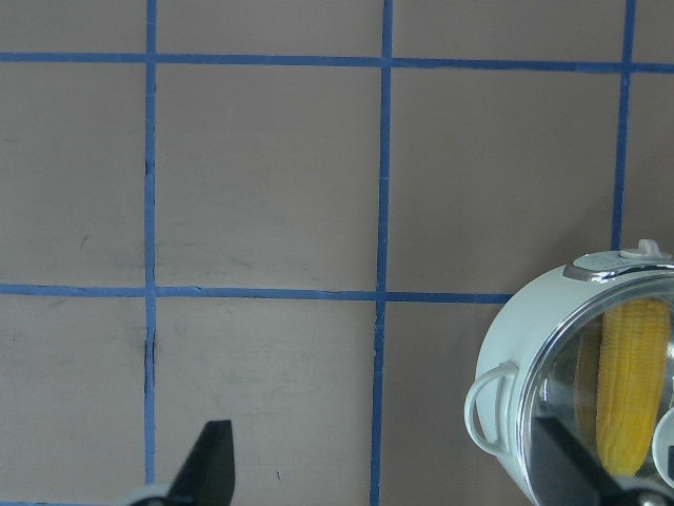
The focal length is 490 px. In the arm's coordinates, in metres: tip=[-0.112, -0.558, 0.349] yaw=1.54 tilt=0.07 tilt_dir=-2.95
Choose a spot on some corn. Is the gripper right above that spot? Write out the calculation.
Corn: pixel (632, 385)
Where the gripper would land: (357, 296)
Gap right in the image ≈ 0.233 m
Gap up in the image ≈ -0.066 m
Image right, in the arm's axes = (cos(yaw), sin(yaw)) = (cos(1.54), sin(1.54)) = (0.031, 1.000)
Image up, in the arm's axes = (-sin(yaw), cos(yaw)) = (-1.000, 0.031)
Move = gap right × image right + gap up × image up = 0.233 × (0.031, 1.000) + (-0.066) × (-1.000, 0.031) = (0.073, 0.231) m
Target = tip + move = (-0.112, -0.558) + (0.073, 0.231) = (-0.039, -0.327) m
Distance to move = √(0.073² + 0.231²) = 0.242 m
Lined up (within 0.02 m)? 0.242 ≥ 0.02, so no
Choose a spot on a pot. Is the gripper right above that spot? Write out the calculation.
Pot: pixel (516, 369)
Where the gripper would land: (357, 296)
Gap right in the image ≈ 0.124 m
Gap up in the image ≈ -0.043 m
Image right, in the arm's axes = (cos(yaw), sin(yaw)) = (cos(1.54), sin(1.54)) = (0.031, 1.000)
Image up, in the arm's axes = (-sin(yaw), cos(yaw)) = (-1.000, 0.031)
Move = gap right × image right + gap up × image up = 0.124 × (0.031, 1.000) + (-0.043) × (-1.000, 0.031) = (0.047, 0.123) m
Target = tip + move = (-0.112, -0.558) + (0.047, 0.123) = (-0.065, -0.435) m
Distance to move = √(0.047² + 0.123²) = 0.132 m
Lined up (within 0.02 m)? 0.132 ≥ 0.02, so no
